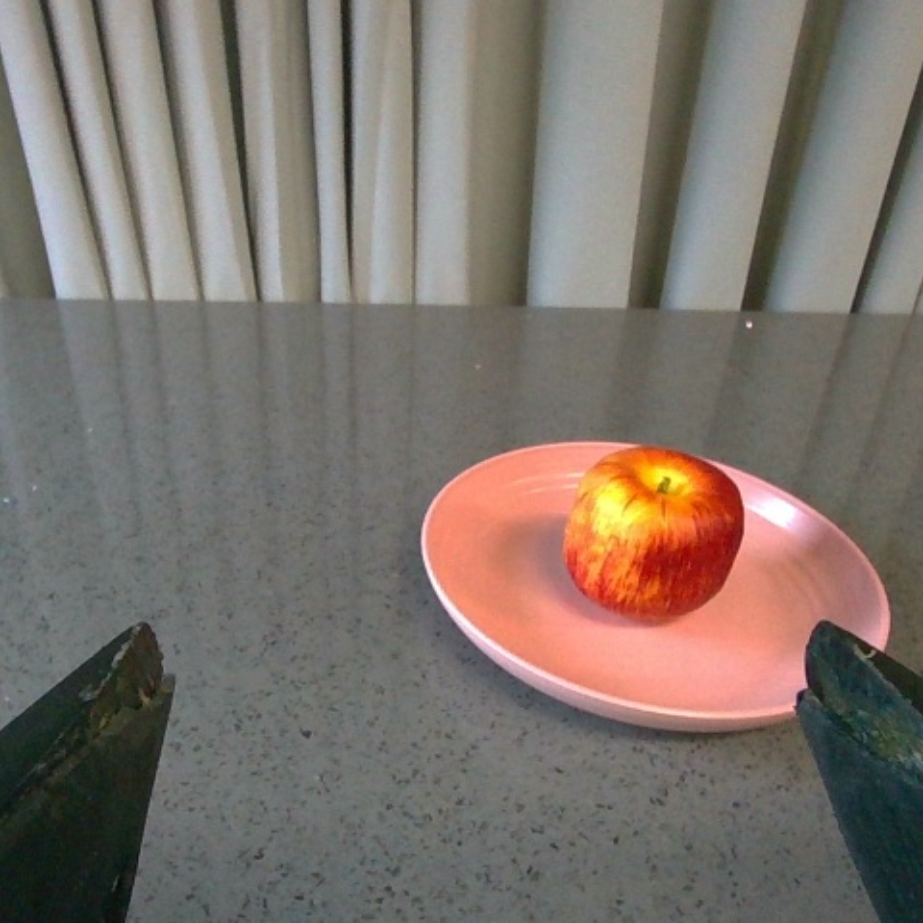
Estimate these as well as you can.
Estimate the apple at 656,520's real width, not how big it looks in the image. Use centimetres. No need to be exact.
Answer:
7
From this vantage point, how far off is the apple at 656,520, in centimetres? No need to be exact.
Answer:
29
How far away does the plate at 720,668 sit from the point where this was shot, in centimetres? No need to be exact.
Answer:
31
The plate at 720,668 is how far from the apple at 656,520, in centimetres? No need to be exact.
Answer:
7
